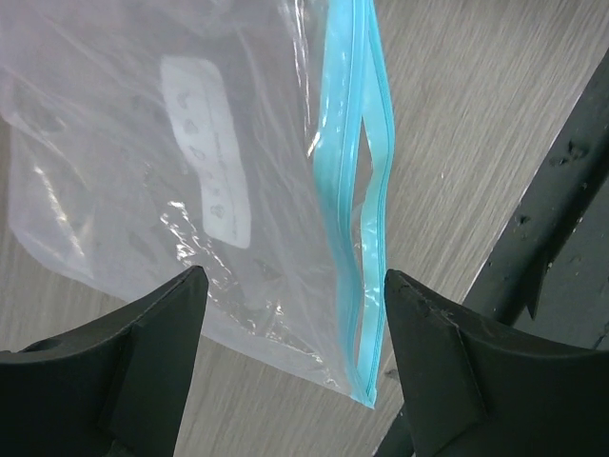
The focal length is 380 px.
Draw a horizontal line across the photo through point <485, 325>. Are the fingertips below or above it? The fingertips appear above point <485, 325> in the photo.
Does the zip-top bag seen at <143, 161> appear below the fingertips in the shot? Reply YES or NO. NO.
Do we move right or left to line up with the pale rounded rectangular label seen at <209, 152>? Hmm, left.
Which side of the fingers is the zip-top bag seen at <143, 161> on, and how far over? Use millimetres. 124 millimetres left or so.
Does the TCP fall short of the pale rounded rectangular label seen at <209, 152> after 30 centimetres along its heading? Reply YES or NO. NO
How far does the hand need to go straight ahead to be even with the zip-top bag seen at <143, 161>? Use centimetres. Around 15.0 centimetres to go.
